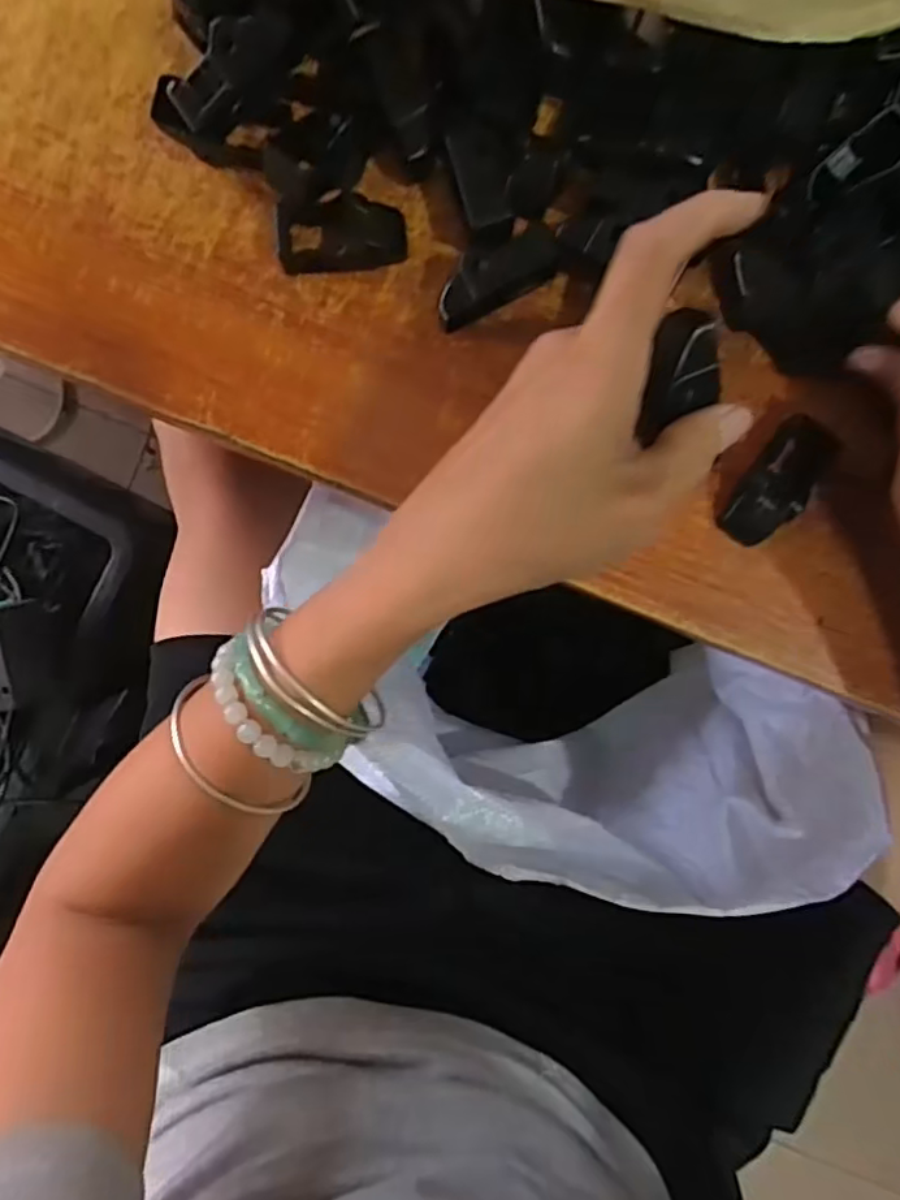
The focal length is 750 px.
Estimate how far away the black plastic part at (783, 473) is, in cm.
29.2
